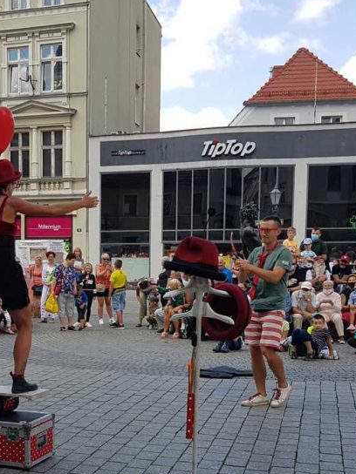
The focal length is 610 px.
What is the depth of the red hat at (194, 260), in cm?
346.7
